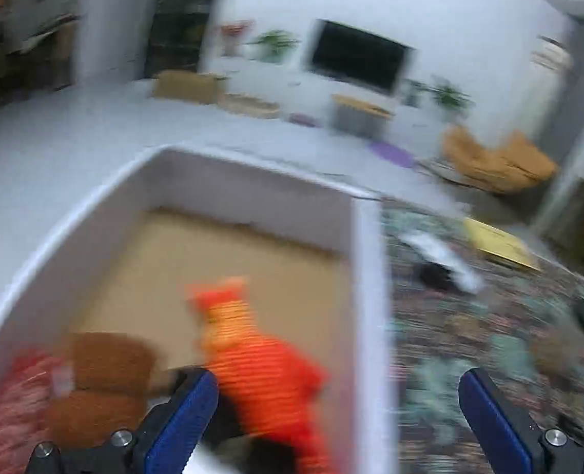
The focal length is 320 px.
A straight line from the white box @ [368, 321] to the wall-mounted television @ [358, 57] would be 2859 mm long.
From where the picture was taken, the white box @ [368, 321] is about 240 mm away.
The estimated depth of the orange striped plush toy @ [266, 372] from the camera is 232 mm.
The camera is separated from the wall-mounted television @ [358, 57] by 2483 mm.
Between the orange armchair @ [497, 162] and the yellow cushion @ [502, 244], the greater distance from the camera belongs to the orange armchair.
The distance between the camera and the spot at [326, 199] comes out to 415 mm.
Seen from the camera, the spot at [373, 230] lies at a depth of 344 mm.
